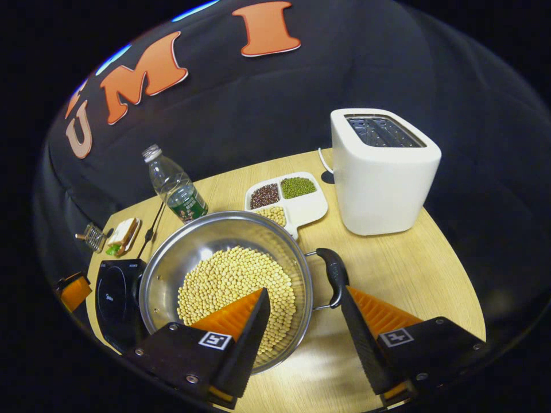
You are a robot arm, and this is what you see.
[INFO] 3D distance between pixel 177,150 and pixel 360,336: 26.6 inches.
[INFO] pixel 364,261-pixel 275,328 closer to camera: Pixel 275,328.
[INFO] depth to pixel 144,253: 14.2 inches.
